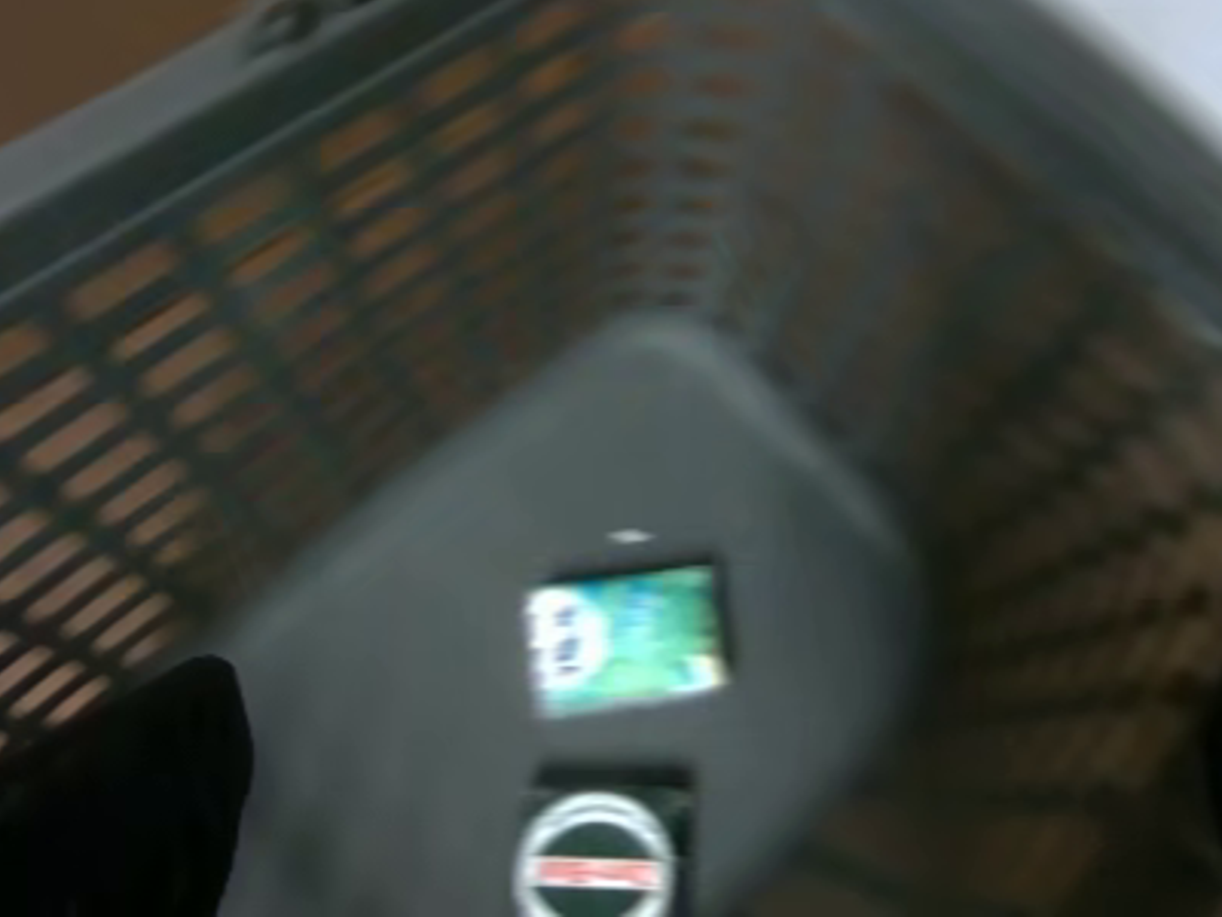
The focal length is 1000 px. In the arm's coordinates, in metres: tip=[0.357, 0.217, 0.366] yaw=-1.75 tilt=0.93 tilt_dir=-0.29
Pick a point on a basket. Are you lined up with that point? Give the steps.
Basket: at (646, 224)
Going straight down, the gripper lands at: (585, 829)
Error right in the image ≈ 0.008 m
Error up in the image ≈ 0.239 m
Image right, in the arm's axes = (cos(yaw), sin(yaw)) = (cos(-1.75), sin(-1.75)) = (-0.178, -0.984)
Image up, in the arm's axes = (-sin(yaw), cos(yaw)) = (0.984, -0.178)
Move = error right × image right + error up × image up = 0.008 × (-0.178, -0.984) + 0.239 × (0.984, -0.178) = (0.234, -0.050) m
Target = tip + move = (0.357, 0.217) + (0.234, -0.050) = (0.591, 0.167) m
Distance to move = √(0.234² + (-0.050)²) = 0.239 m
Lined up (within 0.02 m)? 0.239 ≥ 0.02, so no
